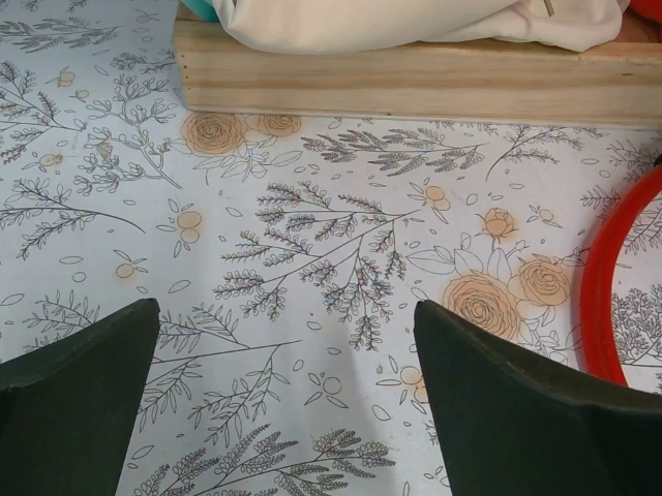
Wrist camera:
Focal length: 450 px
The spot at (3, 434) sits 66 millimeters from the camera.
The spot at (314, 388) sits 198 millimeters from the camera.
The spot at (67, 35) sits 294 millimeters from the camera.
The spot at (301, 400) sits 195 millimeters from the camera.
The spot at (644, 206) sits 261 millimeters from the camera.
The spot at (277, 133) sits 270 millimeters from the camera.
